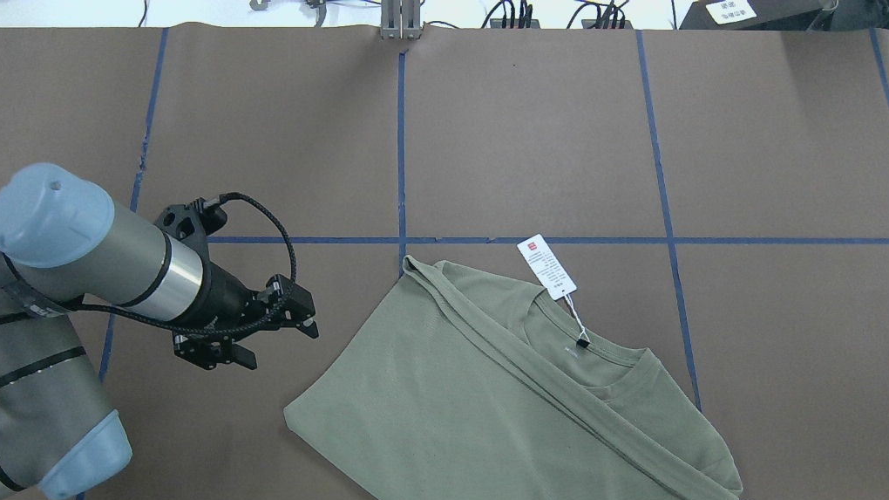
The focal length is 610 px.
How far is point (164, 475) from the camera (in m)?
0.774
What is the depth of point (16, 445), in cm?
48.1
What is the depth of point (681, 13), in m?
1.182
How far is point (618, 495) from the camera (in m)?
0.764
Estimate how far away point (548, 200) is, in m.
0.929
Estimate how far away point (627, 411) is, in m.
0.808
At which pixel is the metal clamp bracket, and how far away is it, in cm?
(320, 6), 118.7 cm
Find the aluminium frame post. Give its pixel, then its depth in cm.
(399, 19), 99.1 cm
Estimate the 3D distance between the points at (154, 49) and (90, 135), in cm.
19.1
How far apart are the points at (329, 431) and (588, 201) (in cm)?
51.5
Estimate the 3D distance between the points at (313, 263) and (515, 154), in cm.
35.8
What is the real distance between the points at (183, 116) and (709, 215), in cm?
83.3
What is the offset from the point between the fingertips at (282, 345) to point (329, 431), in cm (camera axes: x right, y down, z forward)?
4.5, 11.1, 6.1
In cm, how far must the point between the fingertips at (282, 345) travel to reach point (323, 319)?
14.9
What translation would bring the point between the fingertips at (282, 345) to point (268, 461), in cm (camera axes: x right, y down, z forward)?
-3.6, 15.3, 7.7
